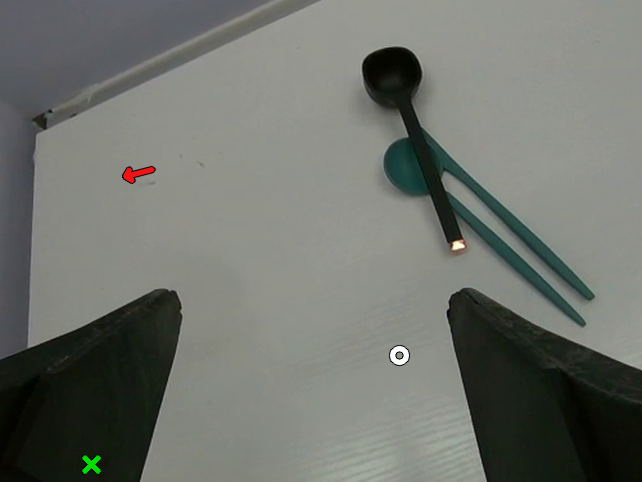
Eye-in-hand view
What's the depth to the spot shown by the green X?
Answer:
Somewhere near 3.9 inches.
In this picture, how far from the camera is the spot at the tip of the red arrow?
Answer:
The camera is 18.5 inches from the spot at the tip of the red arrow.
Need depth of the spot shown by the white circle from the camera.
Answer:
Roughly 12.6 inches from the viewpoint.
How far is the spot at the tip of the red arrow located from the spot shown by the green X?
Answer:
Looks like 16.1 inches.
